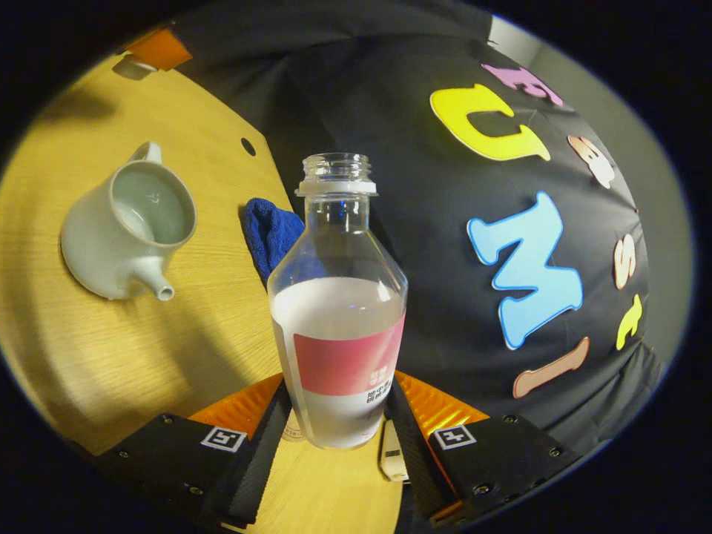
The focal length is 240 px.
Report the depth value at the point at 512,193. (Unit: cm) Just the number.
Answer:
44
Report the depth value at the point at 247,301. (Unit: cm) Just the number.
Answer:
26
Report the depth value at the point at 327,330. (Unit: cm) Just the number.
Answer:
7
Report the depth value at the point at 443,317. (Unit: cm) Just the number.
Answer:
46
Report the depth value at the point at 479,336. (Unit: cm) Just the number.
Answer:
44
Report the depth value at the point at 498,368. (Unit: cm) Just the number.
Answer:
43
